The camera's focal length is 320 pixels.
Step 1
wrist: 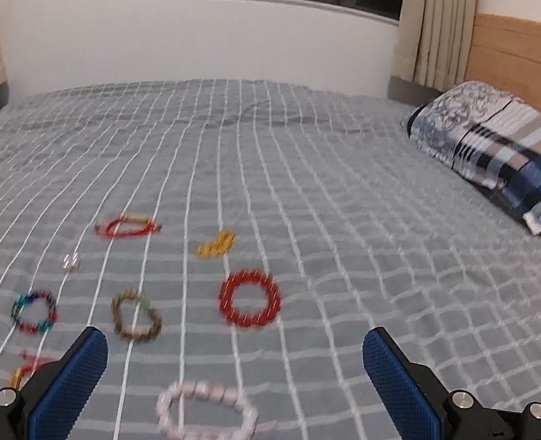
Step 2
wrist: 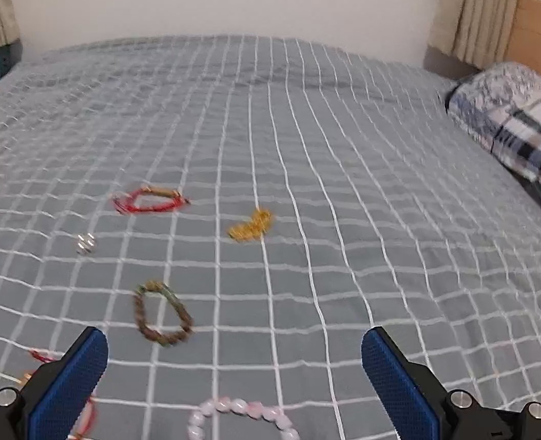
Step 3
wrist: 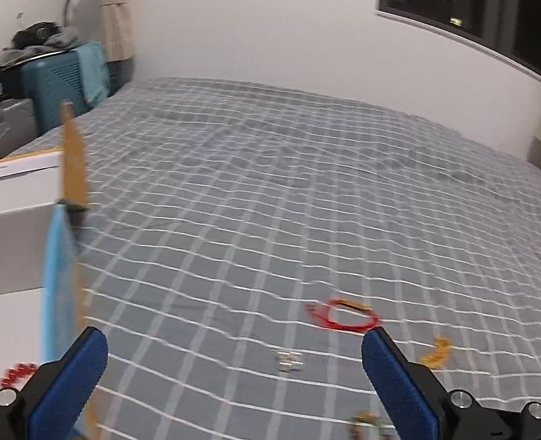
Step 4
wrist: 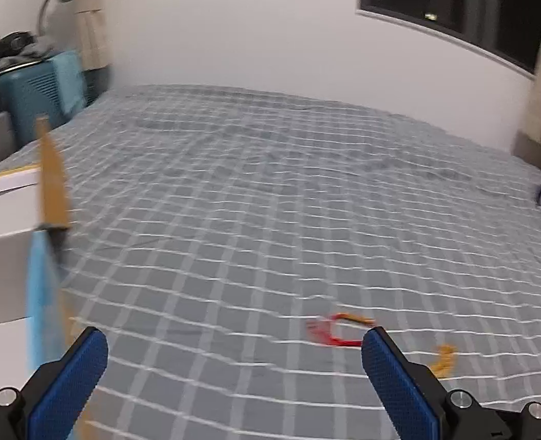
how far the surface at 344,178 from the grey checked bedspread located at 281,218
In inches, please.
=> Just about 10.4in.
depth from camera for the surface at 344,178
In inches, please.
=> Its depth is about 29.5in.
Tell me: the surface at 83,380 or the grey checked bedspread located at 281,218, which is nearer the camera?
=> The surface at 83,380 is in front.
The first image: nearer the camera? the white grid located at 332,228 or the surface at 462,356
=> The surface at 462,356.
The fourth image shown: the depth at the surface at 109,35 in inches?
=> I'd estimate 40.5in.
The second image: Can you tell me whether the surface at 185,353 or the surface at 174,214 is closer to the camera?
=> The surface at 185,353, it seems.
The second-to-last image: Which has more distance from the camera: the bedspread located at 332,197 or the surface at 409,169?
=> The surface at 409,169 is further away.
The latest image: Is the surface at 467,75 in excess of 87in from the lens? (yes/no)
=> no
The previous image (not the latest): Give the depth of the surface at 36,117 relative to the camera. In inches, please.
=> Maybe 31.9in.
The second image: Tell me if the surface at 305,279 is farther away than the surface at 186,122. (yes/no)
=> no
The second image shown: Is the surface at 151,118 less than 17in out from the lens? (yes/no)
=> no
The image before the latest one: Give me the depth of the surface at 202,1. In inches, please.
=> Estimated at 39.3in.
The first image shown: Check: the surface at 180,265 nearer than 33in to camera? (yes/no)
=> yes
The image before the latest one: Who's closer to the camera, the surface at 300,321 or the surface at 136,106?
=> The surface at 300,321 is in front.
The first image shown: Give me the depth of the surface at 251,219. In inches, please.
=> The depth is 18.5in.
